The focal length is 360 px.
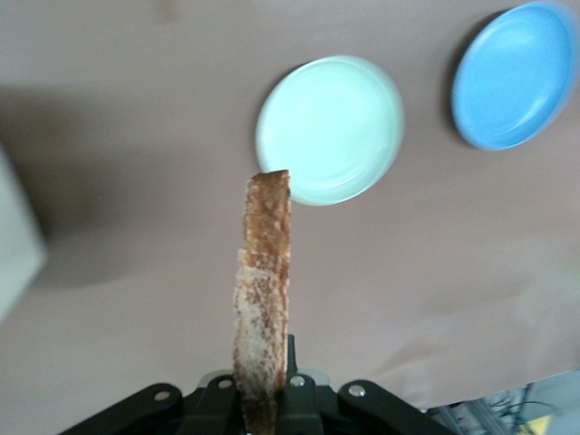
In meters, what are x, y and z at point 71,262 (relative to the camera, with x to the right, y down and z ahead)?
(-0.308, 0.064, 0.498)

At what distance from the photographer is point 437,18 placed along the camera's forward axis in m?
0.465

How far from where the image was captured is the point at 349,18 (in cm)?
44.2

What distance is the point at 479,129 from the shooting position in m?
0.539

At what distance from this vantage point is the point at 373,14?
17.57 inches

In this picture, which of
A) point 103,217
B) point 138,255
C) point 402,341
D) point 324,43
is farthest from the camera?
point 402,341

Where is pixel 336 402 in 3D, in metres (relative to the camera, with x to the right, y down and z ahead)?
(0.015, 0.059, 0.111)

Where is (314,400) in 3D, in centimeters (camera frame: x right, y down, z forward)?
(0.7, 5.6, 10.6)

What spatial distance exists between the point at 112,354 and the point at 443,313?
62.6 cm

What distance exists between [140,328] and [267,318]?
0.542 m

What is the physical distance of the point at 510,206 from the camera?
0.636 metres

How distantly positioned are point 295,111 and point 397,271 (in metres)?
0.352

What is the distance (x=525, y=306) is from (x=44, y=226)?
0.921 m

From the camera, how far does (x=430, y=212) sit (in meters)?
0.602

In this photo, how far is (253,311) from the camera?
10.6cm

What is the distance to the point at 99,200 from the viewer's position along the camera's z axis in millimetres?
470

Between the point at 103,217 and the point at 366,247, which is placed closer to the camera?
the point at 103,217

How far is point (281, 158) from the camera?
1.599ft

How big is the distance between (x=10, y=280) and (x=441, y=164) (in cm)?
59.6

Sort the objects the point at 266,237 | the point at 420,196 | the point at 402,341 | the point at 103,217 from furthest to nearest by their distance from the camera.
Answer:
1. the point at 402,341
2. the point at 420,196
3. the point at 103,217
4. the point at 266,237

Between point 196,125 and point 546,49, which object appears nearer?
point 196,125

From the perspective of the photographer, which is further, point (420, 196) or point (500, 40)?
point (420, 196)

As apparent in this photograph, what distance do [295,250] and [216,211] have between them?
143 millimetres
